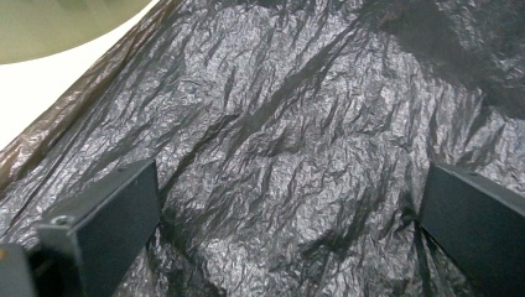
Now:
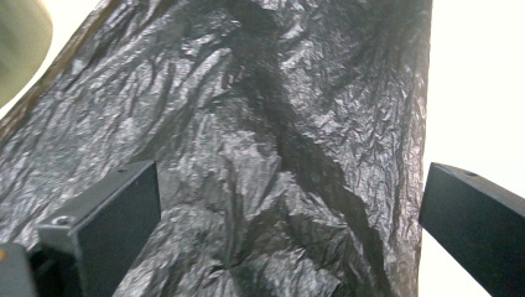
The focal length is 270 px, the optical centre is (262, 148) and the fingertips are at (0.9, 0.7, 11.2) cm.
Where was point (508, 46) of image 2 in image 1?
out of view
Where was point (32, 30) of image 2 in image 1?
out of view
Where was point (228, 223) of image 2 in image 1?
[419, 161]
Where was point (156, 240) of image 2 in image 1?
[334, 170]
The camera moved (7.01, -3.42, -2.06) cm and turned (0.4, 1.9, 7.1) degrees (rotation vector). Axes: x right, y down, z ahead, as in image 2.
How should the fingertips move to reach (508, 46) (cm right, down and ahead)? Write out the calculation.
Match in image 1: out of view, so can't triangulate
Depth ≈ 17.1 cm
Right of the camera = (x - centre x) * depth / focal length = (508 - 262) * 17.1 / 270 = 15.6 cm
Down from the camera = (y - centre y) * depth / focal length = (46 - 148) * 17.1 / 270 = -6.5 cm
From the fingertips = (right, down, depth) - fingertips = (15.6, -6.5, 17.1) - (0.9, 0.7, 11.2) = (14.7, -7.2, 5.9) cm
Between the fingers? no
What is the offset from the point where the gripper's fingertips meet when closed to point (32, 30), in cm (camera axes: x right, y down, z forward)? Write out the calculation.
Match in image 1: out of view, so can't triangulate
Depth ≈ 17.7 cm
Right of the camera = (x - centre x) * depth / focal length = (32 - 262) * 17.7 / 270 = -15.1 cm
Down from the camera = (y - centre y) * depth / focal length = (30 - 148) * 17.7 / 270 = -7.7 cm
From the fingertips = (right, down, depth) - fingertips = (-15.1, -7.7, 17.7) - (0.9, 0.7, 11.2) = (-16.0, -8.4, 6.5) cm
Between the fingers? no
